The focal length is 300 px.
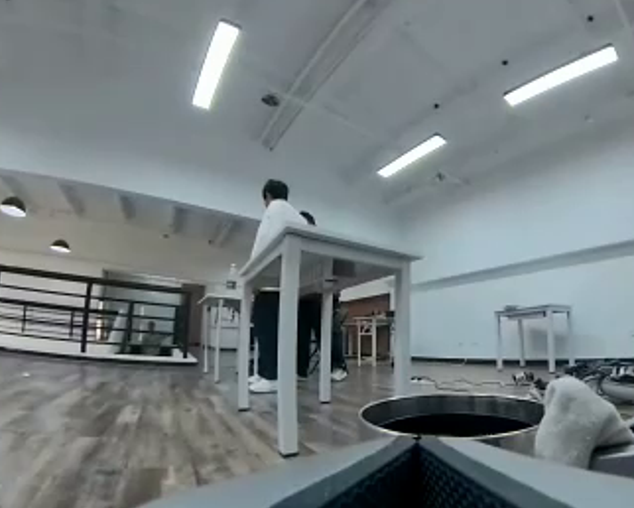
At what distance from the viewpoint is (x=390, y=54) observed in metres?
3.100

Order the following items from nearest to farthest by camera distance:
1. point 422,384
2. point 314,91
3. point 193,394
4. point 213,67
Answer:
1. point 193,394
2. point 422,384
3. point 213,67
4. point 314,91

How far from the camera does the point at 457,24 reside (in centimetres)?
252.9

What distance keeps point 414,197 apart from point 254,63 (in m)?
3.496

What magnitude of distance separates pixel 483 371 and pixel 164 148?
16.983ft

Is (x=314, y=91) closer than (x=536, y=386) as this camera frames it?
No

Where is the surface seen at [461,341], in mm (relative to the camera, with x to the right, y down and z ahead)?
(2297, 1413, 4258)

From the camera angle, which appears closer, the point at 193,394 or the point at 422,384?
the point at 193,394

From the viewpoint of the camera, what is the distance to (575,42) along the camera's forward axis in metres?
2.062

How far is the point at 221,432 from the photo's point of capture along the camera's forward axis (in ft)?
3.723

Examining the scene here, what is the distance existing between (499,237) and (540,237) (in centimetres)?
66.6

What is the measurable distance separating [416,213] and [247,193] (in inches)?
121.57

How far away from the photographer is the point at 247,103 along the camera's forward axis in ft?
13.878

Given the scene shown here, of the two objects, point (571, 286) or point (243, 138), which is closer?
point (571, 286)

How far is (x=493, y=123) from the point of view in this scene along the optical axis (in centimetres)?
349.6

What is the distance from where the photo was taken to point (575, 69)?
74.85 inches

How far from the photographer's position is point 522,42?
2.393m

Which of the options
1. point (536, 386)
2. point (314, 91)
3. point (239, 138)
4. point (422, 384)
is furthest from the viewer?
point (239, 138)

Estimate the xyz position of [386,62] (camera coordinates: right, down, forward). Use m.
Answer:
(0.684, -2.276, 3.210)

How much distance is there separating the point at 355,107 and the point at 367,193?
2007 millimetres

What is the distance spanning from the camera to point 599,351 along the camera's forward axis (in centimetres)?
233.7

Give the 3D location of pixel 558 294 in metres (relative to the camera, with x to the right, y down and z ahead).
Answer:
(3.069, 0.451, 2.973)

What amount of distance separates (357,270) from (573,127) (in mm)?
3924
